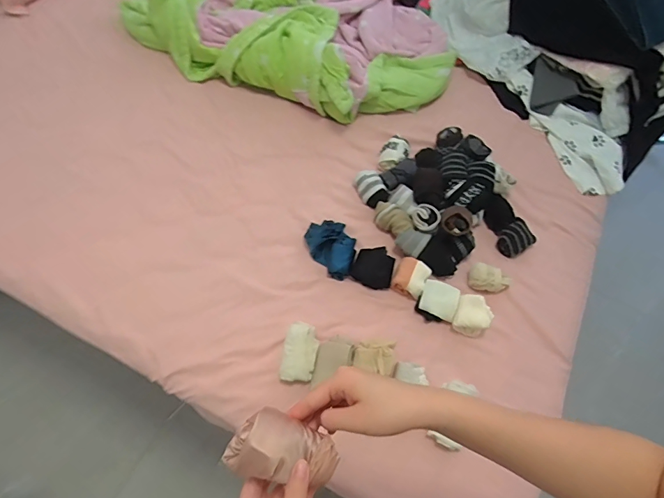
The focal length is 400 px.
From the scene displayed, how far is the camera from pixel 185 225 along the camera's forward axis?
0.856m

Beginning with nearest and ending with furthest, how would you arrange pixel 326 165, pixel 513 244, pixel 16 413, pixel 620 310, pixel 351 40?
pixel 513 244 < pixel 326 165 < pixel 351 40 < pixel 16 413 < pixel 620 310

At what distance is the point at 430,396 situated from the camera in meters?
0.353

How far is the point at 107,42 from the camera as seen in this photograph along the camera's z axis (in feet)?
3.575

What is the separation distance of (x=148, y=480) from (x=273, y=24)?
1462 mm

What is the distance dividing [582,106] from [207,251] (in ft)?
3.213

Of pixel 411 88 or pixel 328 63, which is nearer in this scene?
pixel 328 63

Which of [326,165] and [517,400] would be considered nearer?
[517,400]

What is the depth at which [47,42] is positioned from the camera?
1.061 m

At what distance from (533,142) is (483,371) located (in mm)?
612

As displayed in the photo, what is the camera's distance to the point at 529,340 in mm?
790

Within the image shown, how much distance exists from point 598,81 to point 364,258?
2.391ft

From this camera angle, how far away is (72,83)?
101.1cm

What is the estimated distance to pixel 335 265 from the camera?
822 millimetres

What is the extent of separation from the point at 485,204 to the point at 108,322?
79.0 cm

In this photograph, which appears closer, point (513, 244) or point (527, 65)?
point (513, 244)

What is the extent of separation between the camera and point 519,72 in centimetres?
106.5

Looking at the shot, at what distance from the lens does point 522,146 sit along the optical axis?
39.85 inches

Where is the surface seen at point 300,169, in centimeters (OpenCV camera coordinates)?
(-7.1, -18.2, 93.2)

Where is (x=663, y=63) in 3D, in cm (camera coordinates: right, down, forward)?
(75.2, -42.0, 91.7)

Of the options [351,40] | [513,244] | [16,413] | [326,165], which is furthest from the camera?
[16,413]

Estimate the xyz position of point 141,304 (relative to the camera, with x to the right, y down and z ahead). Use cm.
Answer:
(-35.8, 10.5, 76.3)

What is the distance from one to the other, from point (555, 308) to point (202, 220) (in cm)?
75.3
